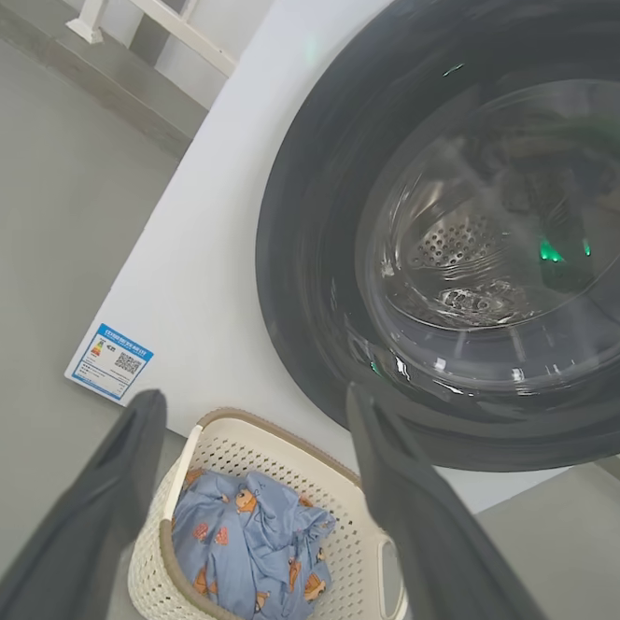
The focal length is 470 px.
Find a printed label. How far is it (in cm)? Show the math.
Pixel: (114, 359)
Edge pixels: (86, 349), (134, 378)
Size in the image = √((134 - 86)² + (378 - 349)²) = 56 px
Actual size ≈ 6.1 cm
Distance from the camera = focal length · actual size / size in the image = 470 · 6.1 / 56 = 51.2 cm
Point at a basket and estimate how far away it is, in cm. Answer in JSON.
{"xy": [238, 443], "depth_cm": 54.7}
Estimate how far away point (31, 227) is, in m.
0.693
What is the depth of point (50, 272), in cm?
65.9
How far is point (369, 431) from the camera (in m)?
0.096
